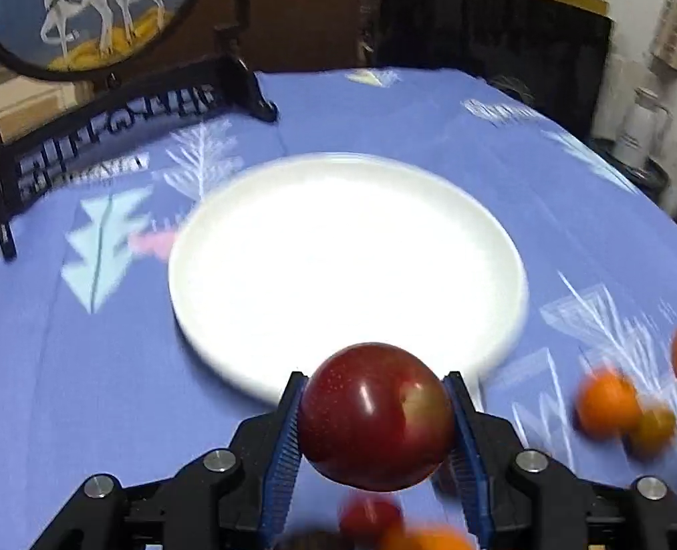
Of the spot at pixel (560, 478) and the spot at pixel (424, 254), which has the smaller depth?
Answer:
The spot at pixel (560, 478).
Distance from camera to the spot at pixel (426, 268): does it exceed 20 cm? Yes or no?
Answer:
Yes.
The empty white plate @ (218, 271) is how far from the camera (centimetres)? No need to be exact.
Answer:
29 cm.
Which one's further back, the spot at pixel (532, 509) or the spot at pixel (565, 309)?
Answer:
The spot at pixel (565, 309).
